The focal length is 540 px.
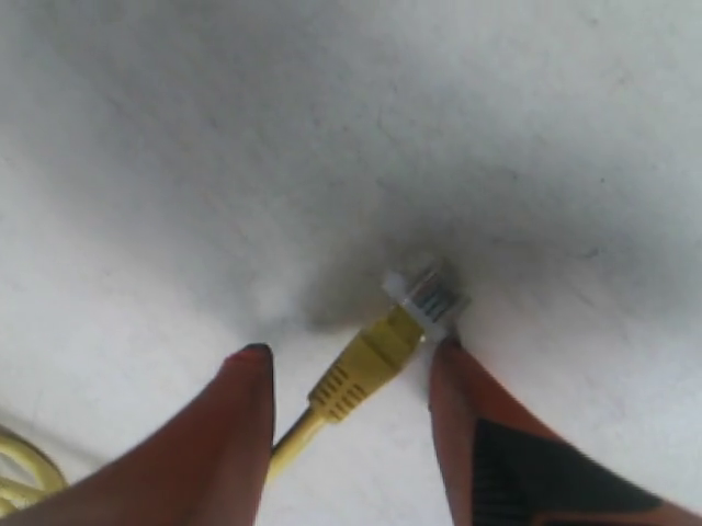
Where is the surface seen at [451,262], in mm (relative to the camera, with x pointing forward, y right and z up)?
(115, 22, -5)

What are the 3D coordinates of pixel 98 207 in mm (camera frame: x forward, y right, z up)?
(145, -67, 8)

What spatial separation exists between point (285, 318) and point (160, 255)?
0.04 metres

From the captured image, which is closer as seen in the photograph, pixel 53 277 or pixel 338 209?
pixel 338 209

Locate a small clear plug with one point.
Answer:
[427, 294]

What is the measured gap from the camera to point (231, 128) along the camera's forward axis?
0.12 meters

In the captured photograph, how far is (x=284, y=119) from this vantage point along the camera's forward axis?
11.8 centimetres

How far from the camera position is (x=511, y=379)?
0.392 feet

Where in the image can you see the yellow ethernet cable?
[353, 376]

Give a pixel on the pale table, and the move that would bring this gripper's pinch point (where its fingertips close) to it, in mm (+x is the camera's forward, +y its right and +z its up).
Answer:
[166,164], offset (13, -47, 50)

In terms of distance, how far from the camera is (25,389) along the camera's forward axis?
182 mm

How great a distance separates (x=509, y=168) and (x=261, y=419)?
68 mm

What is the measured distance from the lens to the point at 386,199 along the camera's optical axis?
0.380 feet

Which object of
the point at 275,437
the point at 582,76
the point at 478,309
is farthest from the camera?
the point at 275,437

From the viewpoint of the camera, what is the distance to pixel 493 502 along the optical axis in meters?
0.08

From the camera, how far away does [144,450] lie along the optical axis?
76 millimetres

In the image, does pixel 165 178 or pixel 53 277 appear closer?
pixel 165 178

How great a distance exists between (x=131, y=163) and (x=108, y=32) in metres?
0.03

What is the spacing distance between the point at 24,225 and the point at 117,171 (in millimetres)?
41

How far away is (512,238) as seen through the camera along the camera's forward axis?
0.11m
